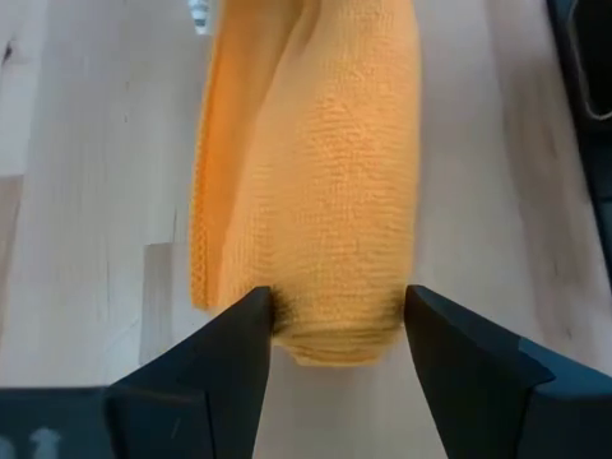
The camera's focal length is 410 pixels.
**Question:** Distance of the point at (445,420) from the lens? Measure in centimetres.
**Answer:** Estimated at 8.3 cm.

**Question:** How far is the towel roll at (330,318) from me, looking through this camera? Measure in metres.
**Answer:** Looks like 0.096 m.

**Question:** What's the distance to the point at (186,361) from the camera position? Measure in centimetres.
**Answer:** It's roughly 6.5 cm from the lens.

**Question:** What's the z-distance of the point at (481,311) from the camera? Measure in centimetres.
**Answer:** I'd estimate 12.5 cm.

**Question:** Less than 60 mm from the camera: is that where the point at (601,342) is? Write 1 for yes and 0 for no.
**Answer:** 0

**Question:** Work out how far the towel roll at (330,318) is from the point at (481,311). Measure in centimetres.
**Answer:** Approximately 5.6 cm.

